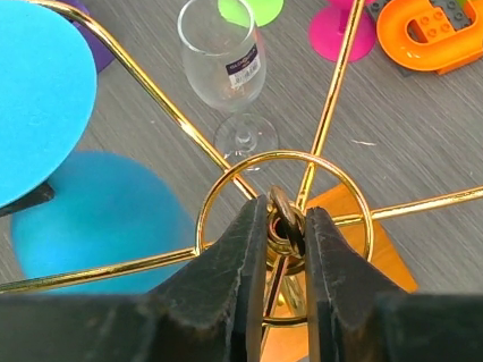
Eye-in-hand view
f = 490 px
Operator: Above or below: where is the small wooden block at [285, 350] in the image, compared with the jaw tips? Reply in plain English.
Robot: In the image, the small wooden block at [285, 350] is below the jaw tips.
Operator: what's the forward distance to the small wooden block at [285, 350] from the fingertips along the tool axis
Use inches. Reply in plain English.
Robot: Ignoring sideways offset, the small wooden block at [285, 350] is ahead of the fingertips along the approach axis by 2.4 in.
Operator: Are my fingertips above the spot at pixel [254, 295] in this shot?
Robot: Yes.
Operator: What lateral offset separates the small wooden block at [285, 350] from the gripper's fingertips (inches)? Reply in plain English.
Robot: Lining my fingers up with the small wooden block at [285, 350] takes a sideways move of 0.3 in to the left.
